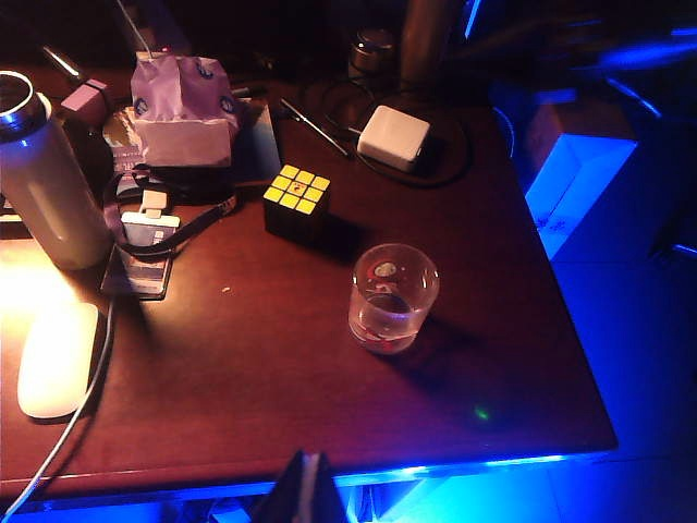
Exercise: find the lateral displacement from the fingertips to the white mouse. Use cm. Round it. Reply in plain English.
The left-right offset of the white mouse with respect to the end effector is 27 centimeters left.
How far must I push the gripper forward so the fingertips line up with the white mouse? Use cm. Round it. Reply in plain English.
Only counting the approach direction, the white mouse is forward of the fingertip plane by 29 centimeters.
